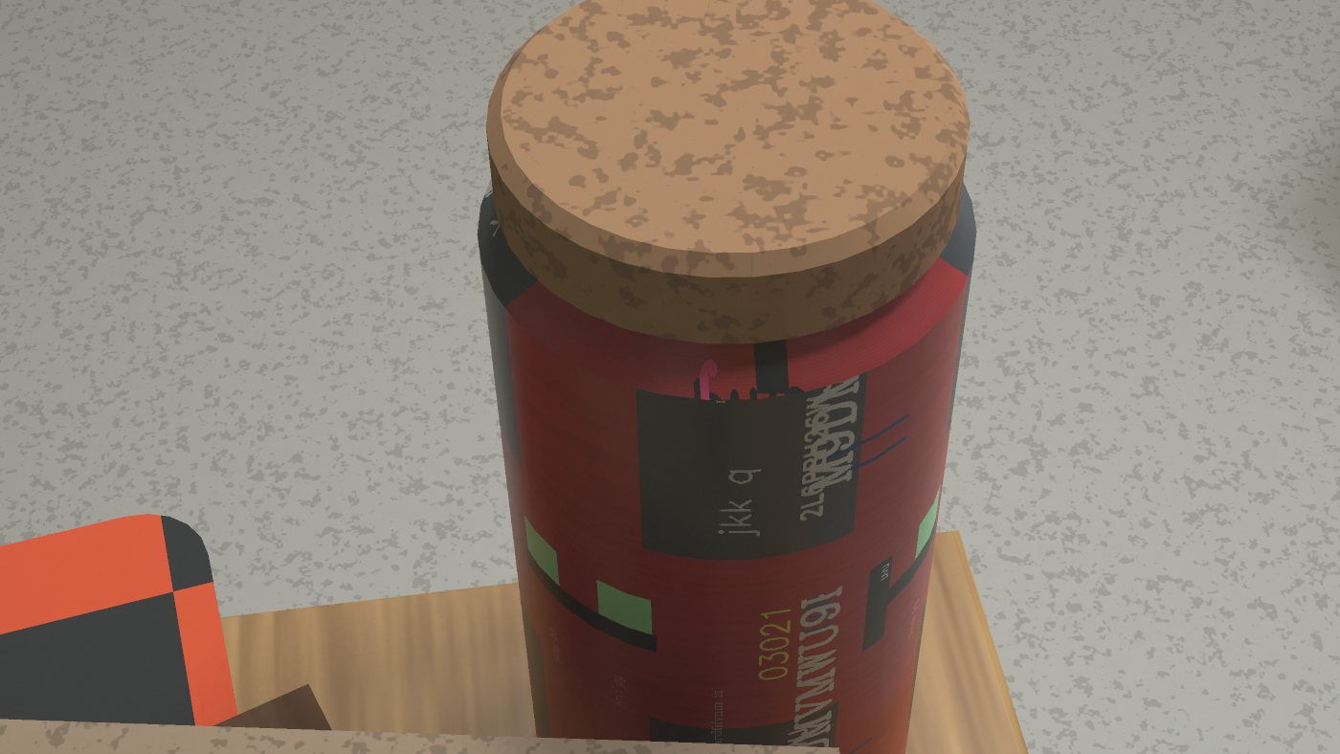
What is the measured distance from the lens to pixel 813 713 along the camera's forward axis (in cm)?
28.5

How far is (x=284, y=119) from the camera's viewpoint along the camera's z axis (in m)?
1.659

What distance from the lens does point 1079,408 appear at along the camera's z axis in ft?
4.624

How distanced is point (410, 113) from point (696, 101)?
1.454 metres

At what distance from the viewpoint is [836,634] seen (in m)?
0.273

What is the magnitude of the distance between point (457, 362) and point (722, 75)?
48.05 inches

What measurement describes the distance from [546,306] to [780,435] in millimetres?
34

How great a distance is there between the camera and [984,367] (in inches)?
56.67

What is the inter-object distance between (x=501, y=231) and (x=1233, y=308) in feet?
4.315

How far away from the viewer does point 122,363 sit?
4.777ft

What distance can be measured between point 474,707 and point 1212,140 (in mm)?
1390

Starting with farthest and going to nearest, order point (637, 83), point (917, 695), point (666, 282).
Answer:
point (917, 695) → point (637, 83) → point (666, 282)

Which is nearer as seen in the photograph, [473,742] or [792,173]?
[792,173]

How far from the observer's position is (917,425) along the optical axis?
0.252 m

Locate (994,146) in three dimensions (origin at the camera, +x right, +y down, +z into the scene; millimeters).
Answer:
(277, -196, 1619)

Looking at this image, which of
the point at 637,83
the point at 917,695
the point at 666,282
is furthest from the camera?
the point at 917,695

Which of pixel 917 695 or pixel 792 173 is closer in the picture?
pixel 792 173

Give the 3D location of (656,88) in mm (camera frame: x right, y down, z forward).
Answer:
(-2, -37, 241)

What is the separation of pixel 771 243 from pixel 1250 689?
1.101 m

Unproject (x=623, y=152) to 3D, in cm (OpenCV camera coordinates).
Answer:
(-0.6, -2.8, 23.3)

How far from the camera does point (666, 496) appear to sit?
0.807 ft

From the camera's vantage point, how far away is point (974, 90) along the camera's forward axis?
1.673 metres
